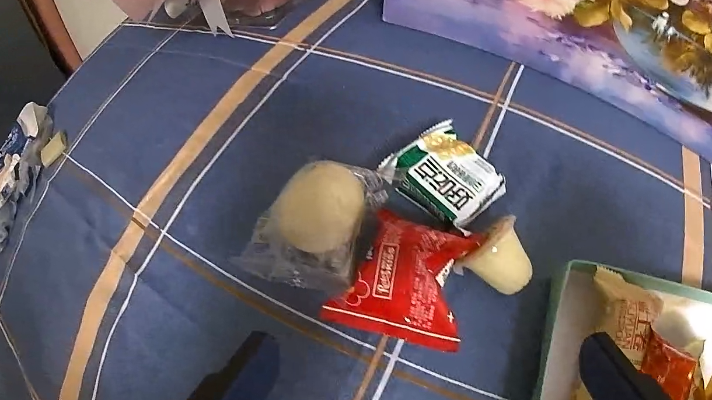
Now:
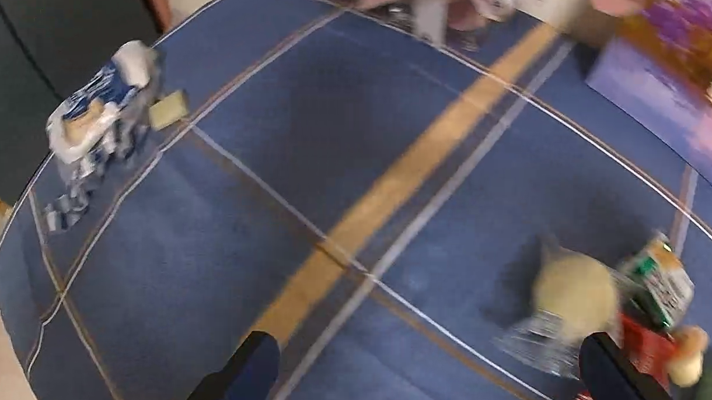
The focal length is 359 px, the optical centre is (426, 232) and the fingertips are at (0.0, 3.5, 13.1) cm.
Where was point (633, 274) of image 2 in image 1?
[397, 171]
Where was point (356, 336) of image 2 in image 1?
[150, 282]
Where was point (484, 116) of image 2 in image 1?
[263, 78]
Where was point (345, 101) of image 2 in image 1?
[162, 103]
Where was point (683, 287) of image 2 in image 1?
[478, 174]
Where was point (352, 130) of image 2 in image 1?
[162, 123]
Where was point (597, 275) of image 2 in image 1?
[341, 178]
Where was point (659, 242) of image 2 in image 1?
[437, 132]
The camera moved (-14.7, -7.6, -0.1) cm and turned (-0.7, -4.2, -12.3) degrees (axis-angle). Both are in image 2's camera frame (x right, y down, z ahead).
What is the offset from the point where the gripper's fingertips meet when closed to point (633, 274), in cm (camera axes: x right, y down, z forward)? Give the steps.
Same point in image 1: (397, 171)
Lens distortion: too large to triangulate
Estimated depth ≈ 23.4 cm
Right of the camera ≈ 15.4 cm
Down from the camera ≈ 3.2 cm
Offset = (right, down, depth) - fingertips = (15.4, 3.2, 23.4) - (0.0, 3.5, 13.1) = (15.4, -0.3, 10.3) cm
Is that point where the fingertips would close? no
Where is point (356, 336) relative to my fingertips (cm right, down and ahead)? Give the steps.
Same point in image 1: (150, 282)
Lens distortion: too large to triangulate
Estimated depth ≈ 22.3 cm
Right of the camera ≈ -4.6 cm
Down from the camera ≈ 6.8 cm
Offset = (right, down, depth) - fingertips = (-4.6, 6.8, 22.3) - (0.0, 3.5, 13.1) = (-4.6, 3.3, 9.2) cm
Is that point where the fingertips would close? no
